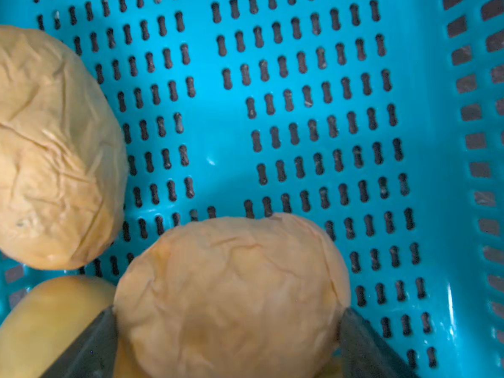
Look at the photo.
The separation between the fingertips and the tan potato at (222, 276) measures 0.017 metres.
